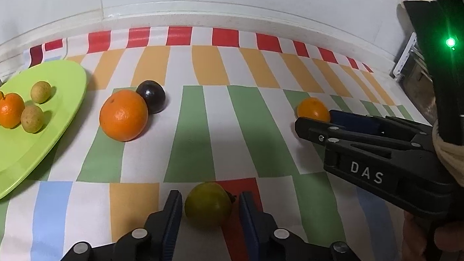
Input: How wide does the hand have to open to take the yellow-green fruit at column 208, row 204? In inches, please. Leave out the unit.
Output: 1
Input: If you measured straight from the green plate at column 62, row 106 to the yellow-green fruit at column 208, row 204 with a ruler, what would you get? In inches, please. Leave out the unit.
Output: 7
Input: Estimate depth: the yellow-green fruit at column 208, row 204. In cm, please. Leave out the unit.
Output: 11
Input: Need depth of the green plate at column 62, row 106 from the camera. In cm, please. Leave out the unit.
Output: 16
